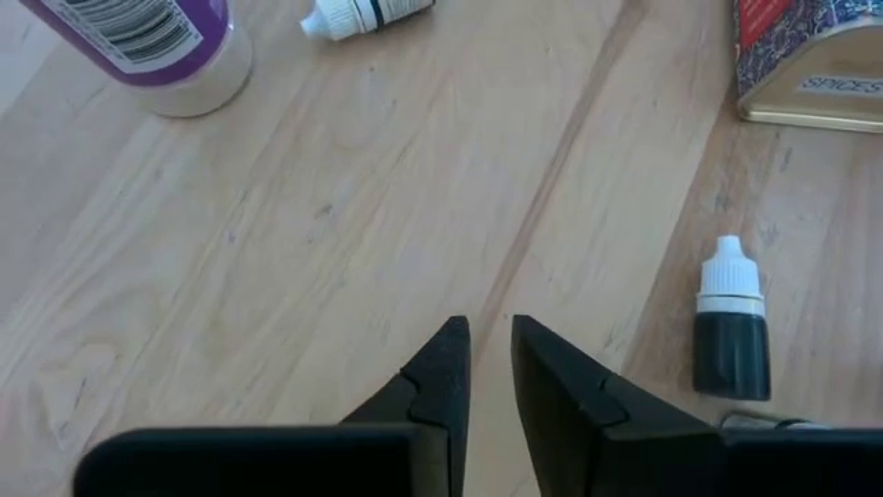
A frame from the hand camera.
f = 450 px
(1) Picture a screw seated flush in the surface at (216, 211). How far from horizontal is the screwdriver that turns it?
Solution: About 90 deg
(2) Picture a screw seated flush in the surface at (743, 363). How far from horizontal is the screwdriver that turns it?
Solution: About 84 deg
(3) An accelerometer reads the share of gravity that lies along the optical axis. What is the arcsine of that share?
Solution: About 78 deg
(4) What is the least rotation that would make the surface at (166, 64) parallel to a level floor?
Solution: About 90 deg
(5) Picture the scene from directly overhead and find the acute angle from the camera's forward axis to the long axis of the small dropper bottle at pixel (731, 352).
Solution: About 10 deg
